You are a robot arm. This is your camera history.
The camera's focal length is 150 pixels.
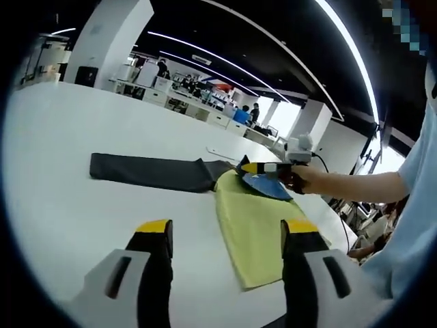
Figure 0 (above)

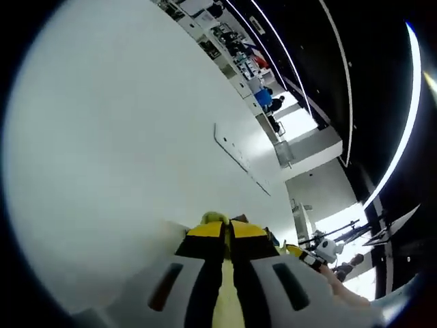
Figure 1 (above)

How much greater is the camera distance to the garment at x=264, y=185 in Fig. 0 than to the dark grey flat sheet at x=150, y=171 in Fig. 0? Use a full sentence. The range offset of the garment at x=264, y=185 in Fig. 0 beyond the dark grey flat sheet at x=150, y=171 in Fig. 0 is 21.8 centimeters.
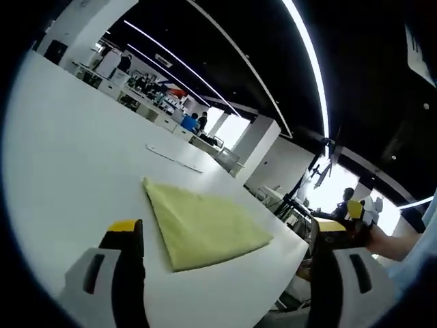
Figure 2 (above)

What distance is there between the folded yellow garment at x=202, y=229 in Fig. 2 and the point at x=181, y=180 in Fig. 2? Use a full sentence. The vector from the folded yellow garment at x=202, y=229 in Fig. 2 to the point at x=181, y=180 in Fig. 2 has a length of 20.4 centimeters.
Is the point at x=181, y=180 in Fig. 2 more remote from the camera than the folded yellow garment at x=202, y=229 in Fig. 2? yes
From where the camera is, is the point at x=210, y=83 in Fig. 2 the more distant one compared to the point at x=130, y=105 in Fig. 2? yes
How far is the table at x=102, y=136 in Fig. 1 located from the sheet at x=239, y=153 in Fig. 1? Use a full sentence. The vector from the table at x=102, y=136 in Fig. 1 to the sheet at x=239, y=153 in Fig. 1 has a length of 29.7 centimeters.
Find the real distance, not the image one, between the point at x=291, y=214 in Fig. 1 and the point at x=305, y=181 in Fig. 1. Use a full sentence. From the point at x=291, y=214 in Fig. 1 to the point at x=305, y=181 in Fig. 1 it is 456.3 centimeters.
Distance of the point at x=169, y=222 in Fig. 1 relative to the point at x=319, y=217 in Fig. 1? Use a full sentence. Measured point to point, the point at x=319, y=217 in Fig. 1 and the point at x=169, y=222 in Fig. 1 are 501.0 centimeters apart.
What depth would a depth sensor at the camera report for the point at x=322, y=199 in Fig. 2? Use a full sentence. The camera depth at the point at x=322, y=199 in Fig. 2 is 350.8 centimeters.
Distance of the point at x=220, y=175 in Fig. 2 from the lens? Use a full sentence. The camera sees the point at x=220, y=175 in Fig. 2 at a depth of 86.3 centimeters.
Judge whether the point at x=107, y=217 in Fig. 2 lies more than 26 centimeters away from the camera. no
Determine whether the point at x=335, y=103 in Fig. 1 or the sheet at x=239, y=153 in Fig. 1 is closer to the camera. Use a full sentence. Comparing how far the point at x=335, y=103 in Fig. 1 and the sheet at x=239, y=153 in Fig. 1 are from the camera, the nearer is the sheet at x=239, y=153 in Fig. 1.
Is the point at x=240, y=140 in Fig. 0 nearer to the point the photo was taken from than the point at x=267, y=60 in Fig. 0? yes
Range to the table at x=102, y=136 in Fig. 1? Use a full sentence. From where the picture was taken, the table at x=102, y=136 in Fig. 1 is about 9.1 centimeters away.
